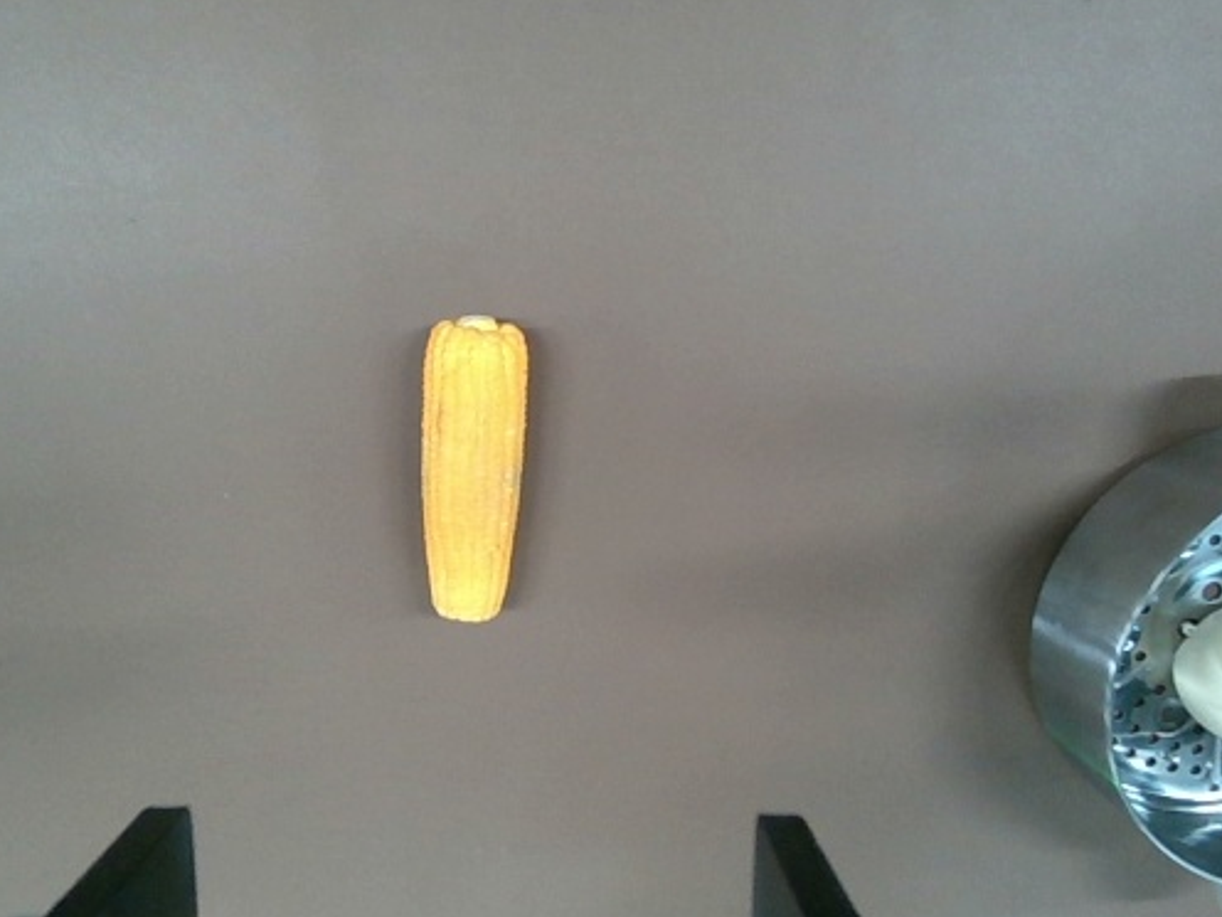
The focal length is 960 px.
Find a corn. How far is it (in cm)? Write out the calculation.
Pixel: (476, 356)
Edge pixels: (474, 316), (474, 619)
Apparent span = 619 - 316 = 303 px
True span ≈ 15.5 cm
Depth = focal length * true span / apparent span = 960 * 15.5 / 303 = 49.1 cm
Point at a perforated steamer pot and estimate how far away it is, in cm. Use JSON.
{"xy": [1100, 632], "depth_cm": 47.6}
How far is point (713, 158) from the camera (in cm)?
47.1
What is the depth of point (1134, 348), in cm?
49.8
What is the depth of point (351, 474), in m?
0.51
